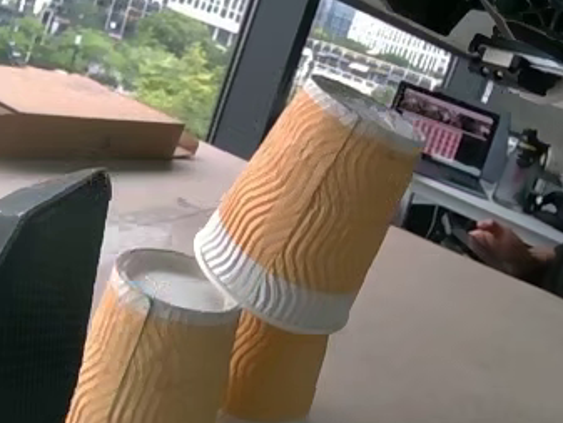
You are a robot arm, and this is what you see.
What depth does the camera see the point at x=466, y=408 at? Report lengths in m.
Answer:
around 0.433 metres
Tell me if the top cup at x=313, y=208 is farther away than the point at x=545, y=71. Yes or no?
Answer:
no
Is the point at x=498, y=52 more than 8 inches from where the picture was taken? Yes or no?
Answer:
yes
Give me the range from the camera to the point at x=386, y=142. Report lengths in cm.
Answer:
around 26.6 centimetres
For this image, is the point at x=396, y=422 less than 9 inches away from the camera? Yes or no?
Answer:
no
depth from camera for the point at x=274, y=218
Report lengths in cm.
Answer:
around 27.2 centimetres
